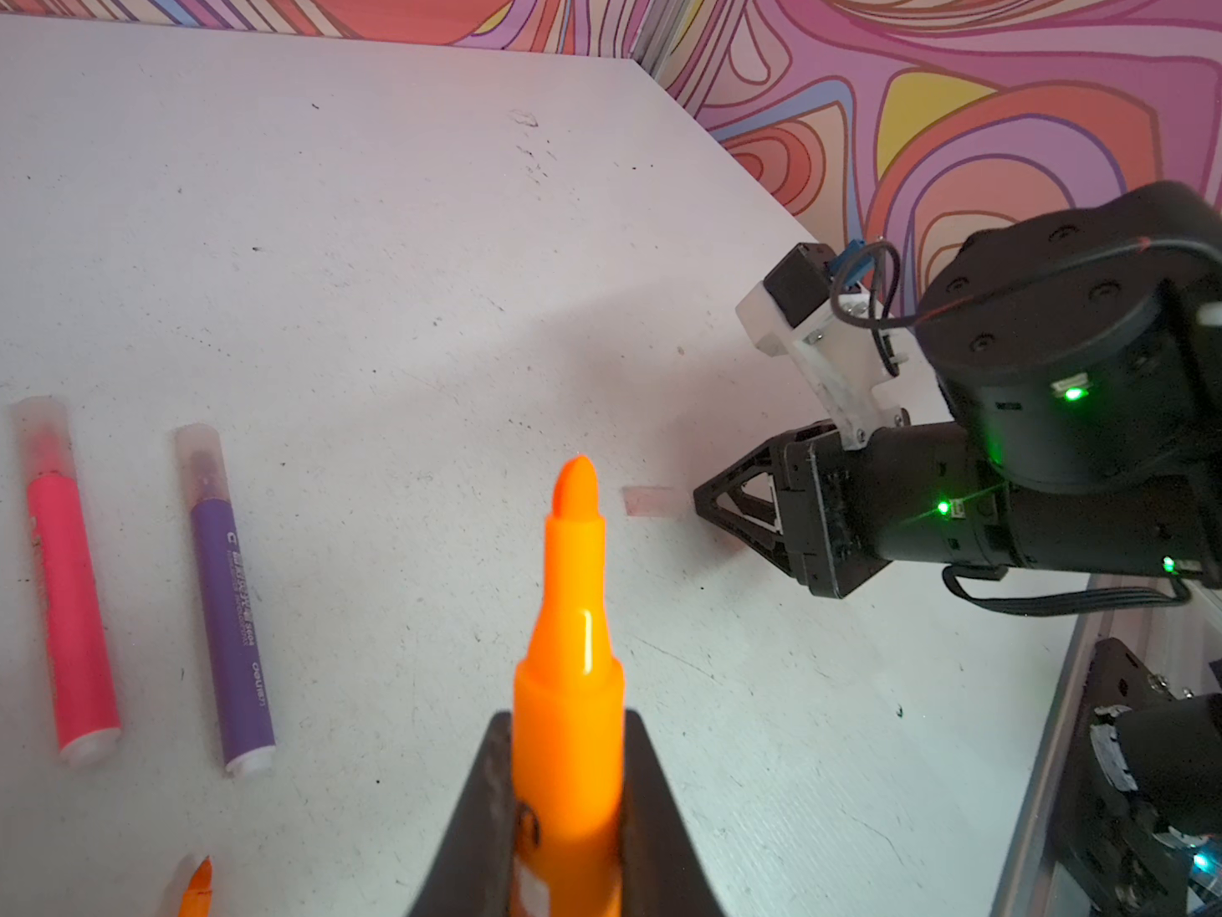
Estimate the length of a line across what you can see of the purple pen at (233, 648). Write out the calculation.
Physical size ≈ 13.8 cm
Opposite edges: (198, 424), (253, 773)
Size in pixels = √((253 - 198)² + (773 - 424)²) = 353 px
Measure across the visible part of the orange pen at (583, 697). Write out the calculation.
Physical size ≈ 1.4 cm
Opposite edges: (514, 697), (623, 698)
Size in pixels = √((623 - 514)² + (698 - 697)²) = 109 px
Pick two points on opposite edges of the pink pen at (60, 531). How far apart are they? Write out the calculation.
Physical size ≈ 13.8 cm
Opposite edges: (42, 396), (93, 761)
Size in pixels = √((93 - 42)² + (761 - 396)²) = 369 px
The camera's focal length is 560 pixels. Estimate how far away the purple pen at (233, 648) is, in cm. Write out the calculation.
Depth = focal length · physical size / size in pixels = 560 · 13.8 / 353 = 21.9 cm
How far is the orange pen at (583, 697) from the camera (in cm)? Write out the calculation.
Depth = focal length · physical size / size in pixels = 560 · 1.4 / 109 = 7.2 cm
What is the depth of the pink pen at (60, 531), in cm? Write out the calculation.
Depth = focal length · physical size / size in pixels = 560 · 13.8 / 369 = 20.9 cm
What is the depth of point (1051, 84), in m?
0.506
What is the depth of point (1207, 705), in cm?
31.1
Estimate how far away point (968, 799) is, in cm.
29.5
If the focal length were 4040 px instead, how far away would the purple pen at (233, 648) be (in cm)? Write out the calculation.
Depth = focal length · physical size / size in pixels = 4040 · 13.8 / 353 = 157.9 cm
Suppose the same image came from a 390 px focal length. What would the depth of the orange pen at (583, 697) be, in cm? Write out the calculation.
Depth = focal length · physical size / size in pixels = 390 · 1.4 / 109 = 5.0 cm
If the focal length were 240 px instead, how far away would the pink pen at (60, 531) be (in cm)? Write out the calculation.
Depth = focal length · physical size / size in pixels = 240 · 13.8 / 369 = 9.0 cm
